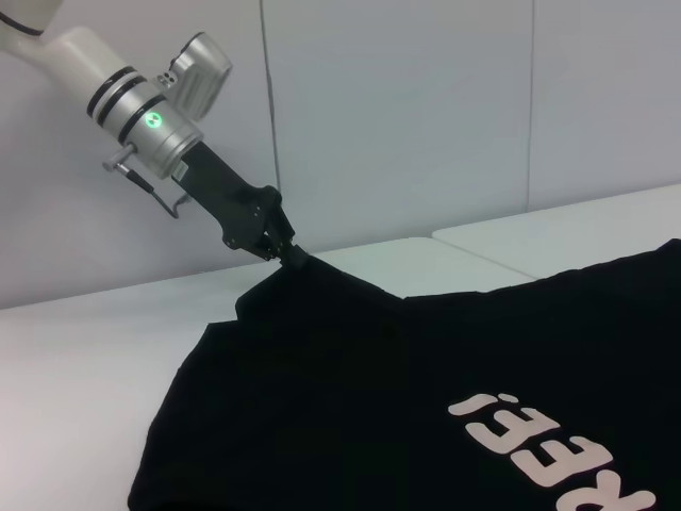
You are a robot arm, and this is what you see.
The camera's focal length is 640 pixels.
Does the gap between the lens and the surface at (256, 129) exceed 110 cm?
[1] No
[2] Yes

[1]

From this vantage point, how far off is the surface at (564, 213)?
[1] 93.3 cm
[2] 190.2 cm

[1]

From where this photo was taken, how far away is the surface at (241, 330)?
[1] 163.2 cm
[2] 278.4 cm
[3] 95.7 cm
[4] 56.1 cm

[4]

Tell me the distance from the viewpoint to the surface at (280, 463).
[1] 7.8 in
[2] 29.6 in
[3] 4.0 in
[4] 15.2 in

[4]

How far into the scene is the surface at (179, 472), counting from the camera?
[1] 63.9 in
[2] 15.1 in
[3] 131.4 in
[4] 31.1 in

[2]

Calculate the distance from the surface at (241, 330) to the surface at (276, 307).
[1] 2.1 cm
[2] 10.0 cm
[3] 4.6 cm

[3]

